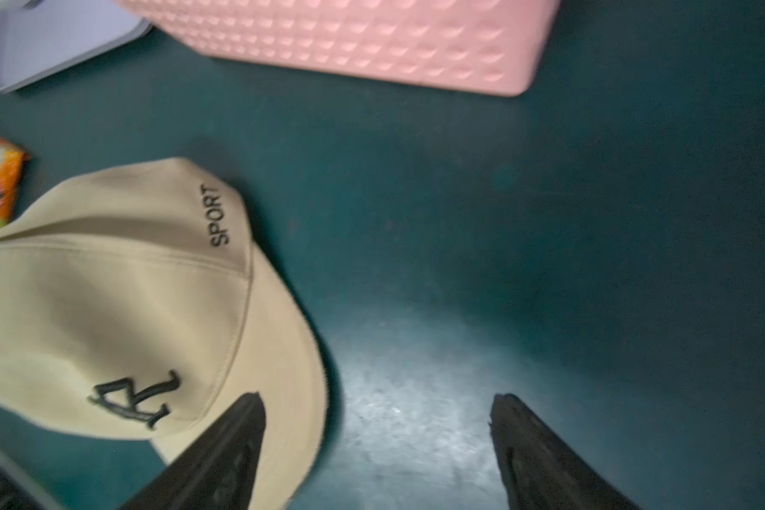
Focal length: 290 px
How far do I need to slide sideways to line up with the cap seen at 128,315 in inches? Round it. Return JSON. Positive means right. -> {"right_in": -6}
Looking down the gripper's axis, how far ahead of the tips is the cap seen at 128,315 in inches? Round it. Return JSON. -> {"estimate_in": 3}
